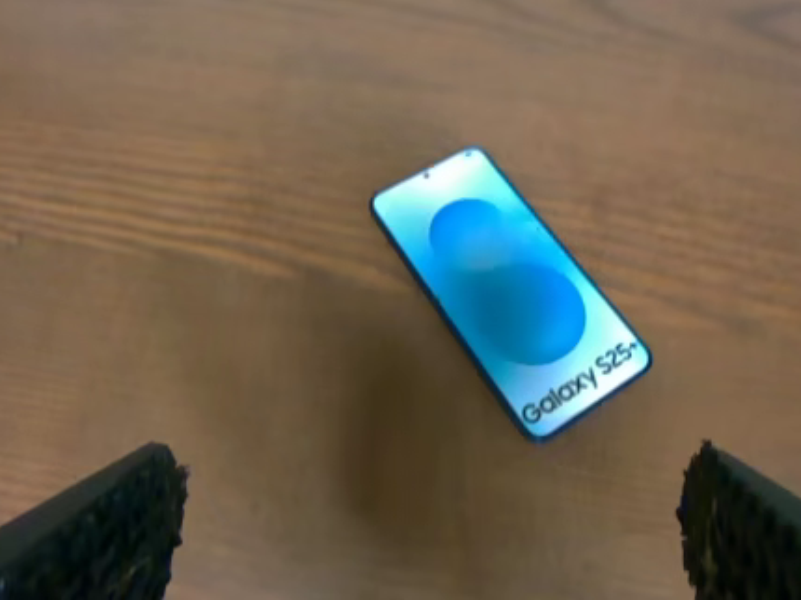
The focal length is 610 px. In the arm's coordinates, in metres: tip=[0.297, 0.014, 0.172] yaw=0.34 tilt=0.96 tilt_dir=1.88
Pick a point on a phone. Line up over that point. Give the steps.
Phone: pixel (552, 341)
Going straight down, the gripper lands at: (416, 554)
Gap right in the image ≈ 0.063 m
Gap up in the image ≈ 0.093 m
Image right, in the arm's axes = (cos(yaw), sin(yaw)) = (cos(0.34), sin(0.34)) = (0.943, 0.333)
Image up, in the arm's axes = (-sin(yaw), cos(yaw)) = (-0.333, 0.943)
Move = gap right × image right + gap up × image up = 0.063 × (0.943, 0.333) + 0.093 × (-0.333, 0.943) = (0.028, 0.109) m
Target = tip + move = (0.297, 0.014) + (0.028, 0.109) = (0.325, 0.123) m
Distance to move = √(0.028² + 0.109²) = 0.113 m
Lined up before the move (within 0.02 m)? 0.113 ≥ 0.02, so no
